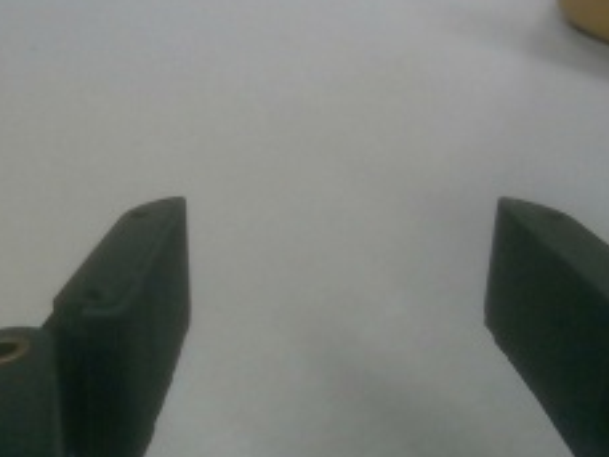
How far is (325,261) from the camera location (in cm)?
17.5

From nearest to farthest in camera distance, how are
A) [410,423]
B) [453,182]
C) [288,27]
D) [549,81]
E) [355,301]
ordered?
[410,423] → [355,301] → [453,182] → [549,81] → [288,27]

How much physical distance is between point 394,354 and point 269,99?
0.111 metres

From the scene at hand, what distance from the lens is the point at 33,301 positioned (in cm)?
17.7

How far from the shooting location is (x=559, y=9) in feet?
0.766

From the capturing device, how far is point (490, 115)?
203 mm

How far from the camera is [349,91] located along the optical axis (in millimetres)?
217

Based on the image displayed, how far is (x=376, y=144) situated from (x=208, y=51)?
0.294 feet

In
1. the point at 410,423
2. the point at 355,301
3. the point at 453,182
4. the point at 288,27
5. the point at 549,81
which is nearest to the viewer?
the point at 410,423

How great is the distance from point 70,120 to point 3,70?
0.055m

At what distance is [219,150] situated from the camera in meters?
0.206

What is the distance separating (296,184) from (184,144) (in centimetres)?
4.7

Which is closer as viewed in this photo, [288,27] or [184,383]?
[184,383]

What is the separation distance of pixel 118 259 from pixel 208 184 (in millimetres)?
121

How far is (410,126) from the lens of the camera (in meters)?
0.203

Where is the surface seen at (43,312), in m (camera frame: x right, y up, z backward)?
(-0.079, -0.025, -0.174)

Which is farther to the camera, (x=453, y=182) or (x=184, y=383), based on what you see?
(x=453, y=182)

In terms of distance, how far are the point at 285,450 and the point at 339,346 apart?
0.030m

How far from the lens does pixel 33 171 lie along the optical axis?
210 millimetres

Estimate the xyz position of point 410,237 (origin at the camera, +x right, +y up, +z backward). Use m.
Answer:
(0.032, -0.003, -0.177)

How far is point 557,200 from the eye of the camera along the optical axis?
0.589 ft

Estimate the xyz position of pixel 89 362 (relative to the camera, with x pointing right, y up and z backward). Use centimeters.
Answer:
(-2.5, -1.5, -6.6)

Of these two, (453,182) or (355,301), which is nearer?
(355,301)
